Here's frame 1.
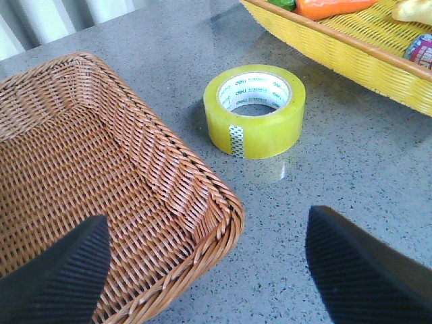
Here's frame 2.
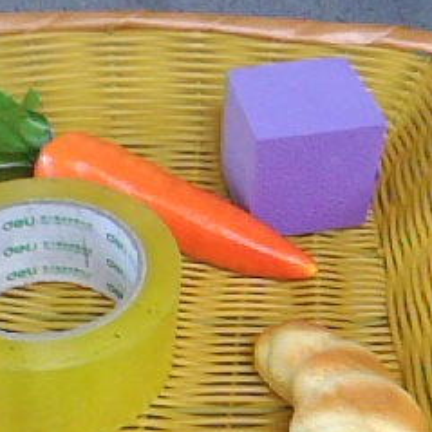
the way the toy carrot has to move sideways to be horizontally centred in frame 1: left.
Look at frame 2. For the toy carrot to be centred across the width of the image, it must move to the right.
